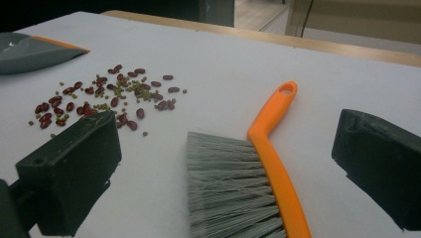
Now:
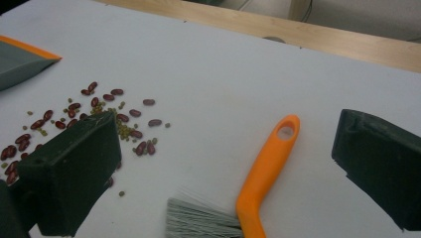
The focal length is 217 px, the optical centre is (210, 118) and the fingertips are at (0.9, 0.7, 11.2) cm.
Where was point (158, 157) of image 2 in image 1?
[177, 111]
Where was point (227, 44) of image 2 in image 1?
[233, 44]
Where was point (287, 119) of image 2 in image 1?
[287, 83]
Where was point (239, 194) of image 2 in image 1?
[250, 128]
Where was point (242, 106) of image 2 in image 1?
[248, 80]
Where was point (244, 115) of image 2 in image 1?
[250, 85]
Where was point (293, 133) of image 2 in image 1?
[292, 91]
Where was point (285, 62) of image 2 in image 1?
[282, 55]
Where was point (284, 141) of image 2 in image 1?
[286, 95]
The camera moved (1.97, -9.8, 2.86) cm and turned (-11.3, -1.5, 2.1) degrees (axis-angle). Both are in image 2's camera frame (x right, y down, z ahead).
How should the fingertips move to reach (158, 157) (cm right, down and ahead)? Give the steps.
Match in image 1: (177, 111)
Lens distortion: small
With the camera's turn undone = (177, 111) rotated by (11.3, 1.5, -2.1) degrees = (181, 69)
Disparity in y = 69 − 157 = -88 px
Pixels from centre = 69 − 118 = -49 px
Depth = (focal length × move down − pixels from centre × move ahead) / disparity = (217 × (-9.8) − (-49) × 2.86) / (-88) = (-2126.6 − (-140.14)) / (-88) = -1986.46 / (-88) = 22.6 cm
Right of the camera = (x − centre x) × depth / focal length = (158 − 210) × 22.6 / 217 = -5.4 cm
Down from the camera = (y − centre y) × depth / focal length = (157 − 118) × 22.6 / 217 = 4.1 cm
From the fingertips = (right, down, depth) − fingertips = (-5.4, 4.1, 22.6) − (0.9, 0.7, 11.2) = (-6.3, 3.4, 11.4) cm
Would closing now pinch that exact spot? no
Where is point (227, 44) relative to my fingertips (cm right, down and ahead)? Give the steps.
Match in image 1: (233, 44)
Lens distortion: small
With the camera's turn undone = (233, 44) rotated by (11.3, 1.5, -2.1) degrees = (237, -9)
Disparity in y = -9 − 44 = -53 px
Pixels from centre = -9 − 118 = -127 px
Depth = (focal length × move down − pixels from centre × move ahead) / disparity = (217 × (-9.8) − (-127) × 2.86) / (-53) = (-2126.6 − (-363.22)) / (-53) = -1763.38 / (-53) = 33.3 cm
Right of the camera ≈ 2.7 cm
Down from the camera ≈ -11.6 cm
From the fingertips = (right, down, depth) − fingertips = (2.7, -11.6, 33.3) − (0.9, 0.7, 11.2) = (1.8, -12.3, 22.1) cm
Would closing now pinch that exact spot? no
